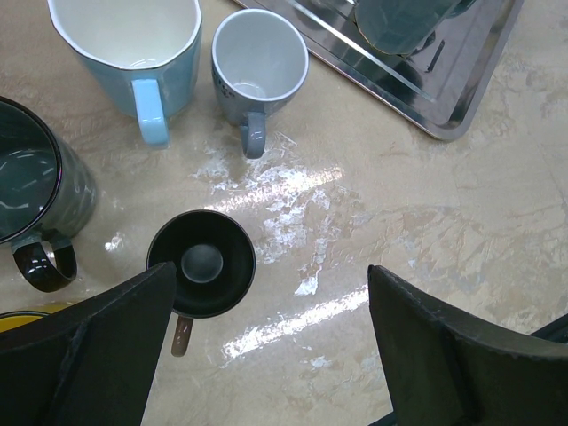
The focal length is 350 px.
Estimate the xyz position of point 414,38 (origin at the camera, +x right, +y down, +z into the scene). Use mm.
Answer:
(125, -177, 343)

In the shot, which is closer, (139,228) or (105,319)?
(105,319)

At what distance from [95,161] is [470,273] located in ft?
1.238

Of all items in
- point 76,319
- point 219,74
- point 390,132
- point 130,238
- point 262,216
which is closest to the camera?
point 76,319

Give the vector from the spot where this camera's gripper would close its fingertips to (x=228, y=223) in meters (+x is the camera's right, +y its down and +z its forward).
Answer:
(-0.032, -0.020, 0.079)

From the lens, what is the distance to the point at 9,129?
227 mm

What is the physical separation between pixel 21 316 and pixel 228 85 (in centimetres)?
18.4

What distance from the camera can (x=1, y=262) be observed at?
0.855ft

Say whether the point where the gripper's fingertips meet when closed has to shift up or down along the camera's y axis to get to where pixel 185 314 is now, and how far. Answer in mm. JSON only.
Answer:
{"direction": "down", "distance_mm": 35}

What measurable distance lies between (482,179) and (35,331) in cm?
41.3

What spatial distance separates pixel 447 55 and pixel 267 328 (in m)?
0.356

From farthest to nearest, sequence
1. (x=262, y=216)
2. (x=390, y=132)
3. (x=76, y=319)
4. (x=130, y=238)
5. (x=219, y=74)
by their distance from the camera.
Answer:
(x=390, y=132) → (x=262, y=216) → (x=130, y=238) → (x=219, y=74) → (x=76, y=319)

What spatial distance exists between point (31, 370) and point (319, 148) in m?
0.299

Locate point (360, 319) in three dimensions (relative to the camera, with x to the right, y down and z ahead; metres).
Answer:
(0.067, 0.099, 0.327)

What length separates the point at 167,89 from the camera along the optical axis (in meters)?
0.228

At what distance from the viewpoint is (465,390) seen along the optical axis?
0.225 ft

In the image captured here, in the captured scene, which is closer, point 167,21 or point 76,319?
point 76,319

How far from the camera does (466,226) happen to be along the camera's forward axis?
36.9 centimetres

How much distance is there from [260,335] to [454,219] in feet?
0.768

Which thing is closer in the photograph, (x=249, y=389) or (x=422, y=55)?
(x=249, y=389)

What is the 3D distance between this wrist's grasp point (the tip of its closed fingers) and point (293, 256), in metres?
0.171

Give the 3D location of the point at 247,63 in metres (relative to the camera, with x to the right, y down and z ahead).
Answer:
(-0.036, -0.128, 0.289)

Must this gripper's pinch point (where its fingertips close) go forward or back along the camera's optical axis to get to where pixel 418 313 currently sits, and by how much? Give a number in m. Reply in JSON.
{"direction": "back", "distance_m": 0.056}

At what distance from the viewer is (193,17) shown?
0.695 feet

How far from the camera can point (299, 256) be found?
320mm

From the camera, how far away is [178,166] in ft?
0.993

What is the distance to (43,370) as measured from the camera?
0.068 meters
